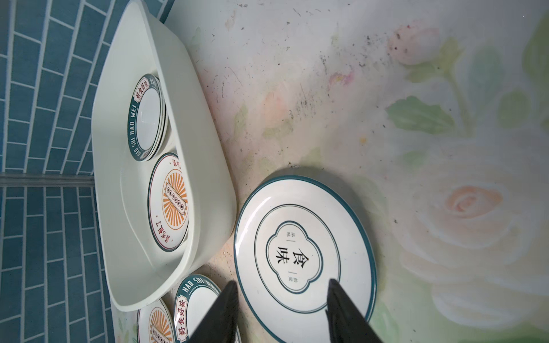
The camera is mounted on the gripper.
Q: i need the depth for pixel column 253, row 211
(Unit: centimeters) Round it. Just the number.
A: 26
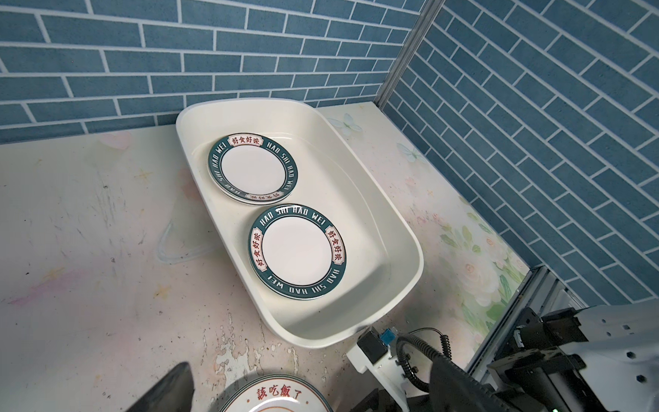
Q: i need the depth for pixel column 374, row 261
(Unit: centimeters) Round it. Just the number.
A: 52
